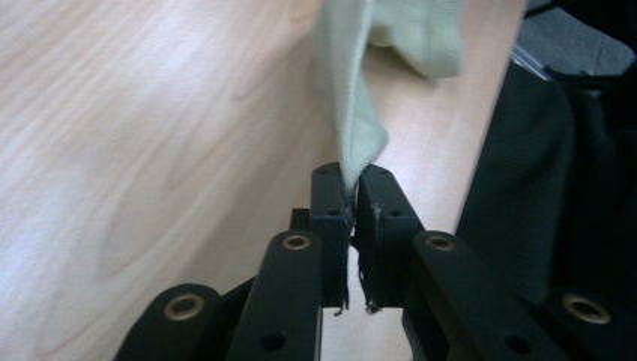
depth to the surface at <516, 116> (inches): 8.7
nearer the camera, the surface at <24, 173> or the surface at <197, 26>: surface at <24, 173>
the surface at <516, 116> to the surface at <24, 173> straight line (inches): 10.5
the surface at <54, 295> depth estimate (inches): 4.4
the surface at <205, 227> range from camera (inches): 5.2
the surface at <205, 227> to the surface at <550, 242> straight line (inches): 7.5
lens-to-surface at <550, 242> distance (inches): 7.4
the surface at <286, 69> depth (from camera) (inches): 6.5
